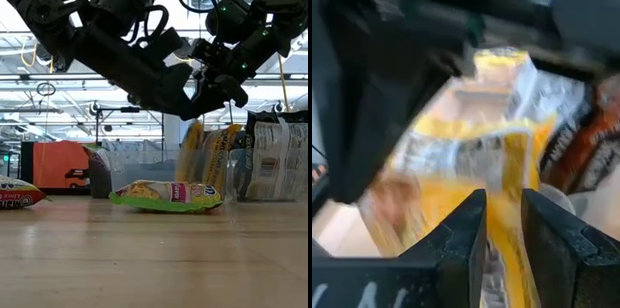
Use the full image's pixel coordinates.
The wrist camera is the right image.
L/R offset to the dark brown packet at pixel (599, 128) from the tips in inches? No need to be exact.
=> 2 inches right.
